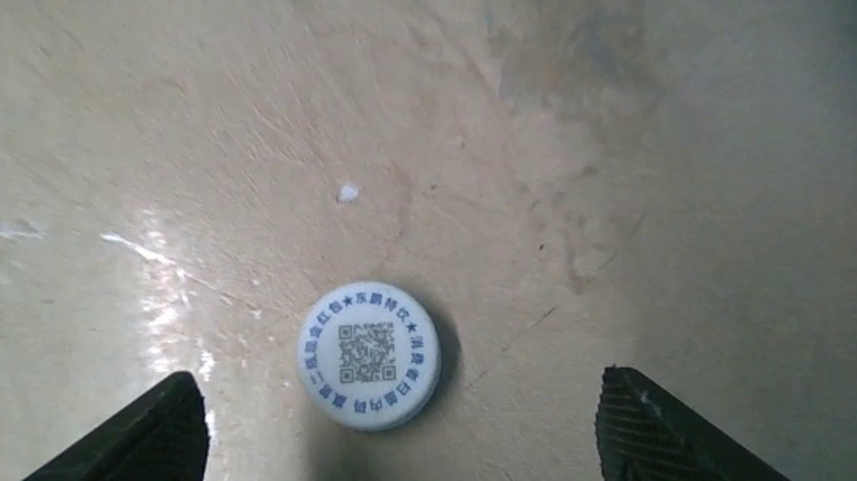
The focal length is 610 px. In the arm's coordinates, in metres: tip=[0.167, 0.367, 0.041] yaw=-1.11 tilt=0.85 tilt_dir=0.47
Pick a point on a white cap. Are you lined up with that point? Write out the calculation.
White cap: pixel (370, 354)
Going straight down, the gripper lands at: (405, 407)
Error right in the image ~ -0.007 m
Error up in the image ~ 0.010 m
Image right, in the arm's axes = (cos(yaw), sin(yaw)) = (cos(-1.11), sin(-1.11)) = (0.445, -0.896)
Image up, in the arm's axes = (-sin(yaw), cos(yaw)) = (0.896, 0.445)
Move = error right * image right + error up * image up = -0.007 * (0.445, -0.896) + 0.010 * (0.896, 0.445) = (0.006, 0.011) m
Goal = tip + move = (0.167, 0.367) + (0.006, 0.011) = (0.173, 0.378) m
Length of the move = sqrt(0.006**2 + 0.011**2) = 0.013 m
Lined up (within 0.02 m)? 0.013 < 0.02, so yes
